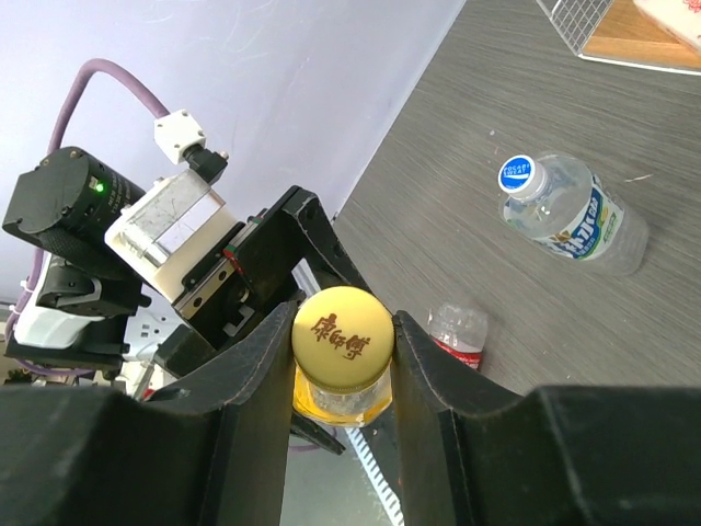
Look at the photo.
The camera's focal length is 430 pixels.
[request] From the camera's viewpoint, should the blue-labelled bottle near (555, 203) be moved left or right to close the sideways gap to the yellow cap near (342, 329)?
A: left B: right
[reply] A
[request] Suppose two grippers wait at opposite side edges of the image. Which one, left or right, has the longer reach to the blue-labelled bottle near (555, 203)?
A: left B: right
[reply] A
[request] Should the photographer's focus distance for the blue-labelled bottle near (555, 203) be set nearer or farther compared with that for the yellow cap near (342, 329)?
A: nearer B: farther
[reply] B
